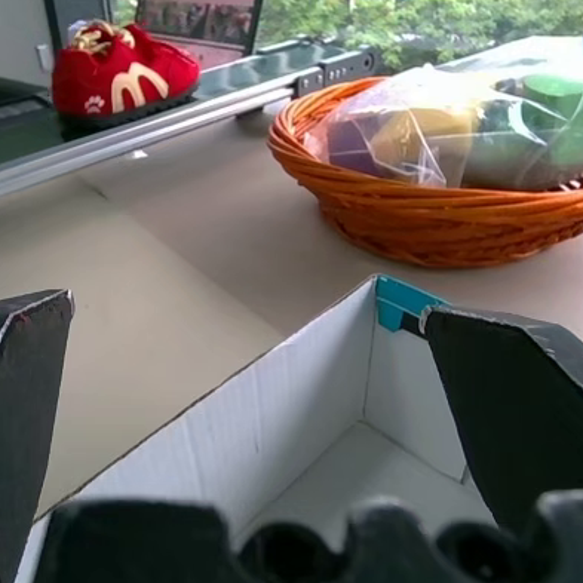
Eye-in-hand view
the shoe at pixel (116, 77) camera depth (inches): 21
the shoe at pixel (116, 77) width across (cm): 10
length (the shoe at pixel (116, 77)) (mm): 145
